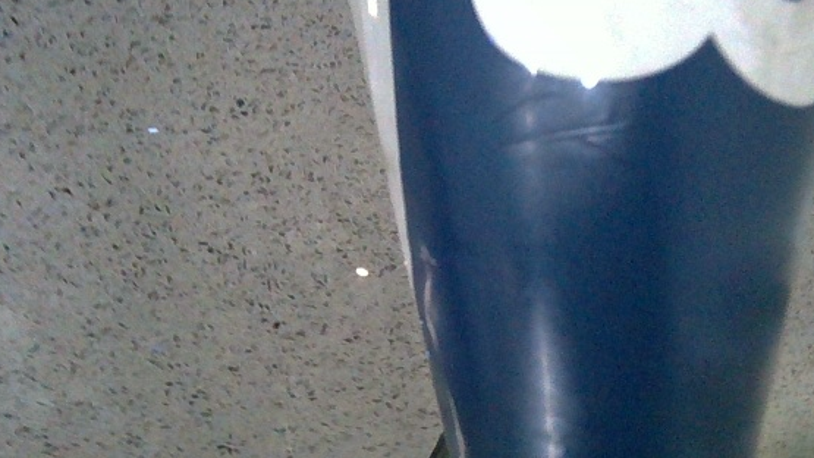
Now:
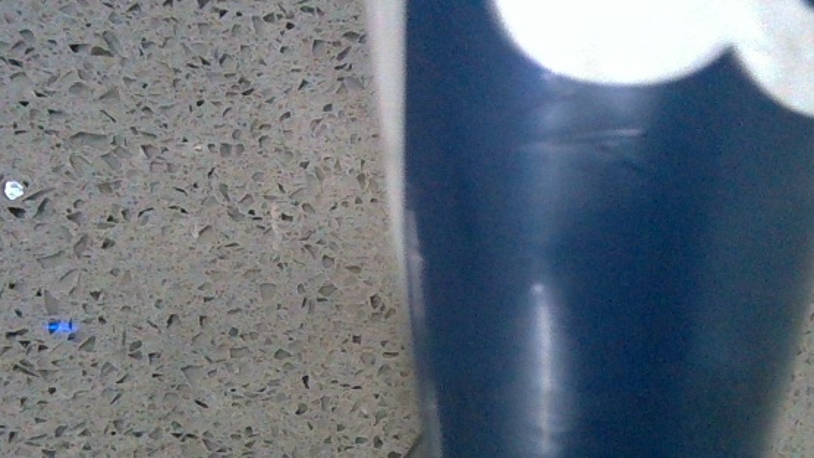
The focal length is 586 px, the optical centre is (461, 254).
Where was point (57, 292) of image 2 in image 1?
[269, 149]
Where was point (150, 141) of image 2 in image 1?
[294, 66]
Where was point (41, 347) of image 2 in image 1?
[267, 177]
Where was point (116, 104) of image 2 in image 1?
[275, 50]
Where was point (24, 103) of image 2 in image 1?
[235, 58]
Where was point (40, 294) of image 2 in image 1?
[261, 150]
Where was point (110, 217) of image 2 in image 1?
[284, 107]
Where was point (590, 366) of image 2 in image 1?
on the gripper
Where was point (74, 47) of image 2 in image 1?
[251, 26]
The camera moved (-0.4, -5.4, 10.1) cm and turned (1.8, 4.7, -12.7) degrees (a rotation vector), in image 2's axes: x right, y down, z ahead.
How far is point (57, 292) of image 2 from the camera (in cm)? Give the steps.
Match in image 1: (269, 149)
Lens distortion: small
Without the rotation = (269, 149) rotated by (-1.8, -4.7, 12.7) degrees = (243, 119)
Parallax in x = 243 - 57 = 186 px
Pixels from centre = 243 - 461 = -218 px
Depth = (focal length · move right - pixels from centre · move ahead) / parallax = (586 · (-0.4) - (-218) · 10.1) / 186 = (-234.4 - (-2201.8)) / 186 = 1967.4 / 186 = 10.6 cm
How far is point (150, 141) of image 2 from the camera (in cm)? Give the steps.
Match in image 1: (294, 66)
Lens distortion: small
Without the rotation = (294, 66) rotated by (-1.8, -4.7, 12.7) degrees = (288, 44)
Parallax in x = 288 - 150 = 138 px
Pixels from centre = 288 - 461 = -173 px
Depth = (focal length · move right - pixels from centre · move ahead) / parallax = (586 · (-0.4) - (-173) · 10.1) / 138 = (-234.4 - (-1747.3)) / 138 = 1512.9 / 138 = 11.0 cm
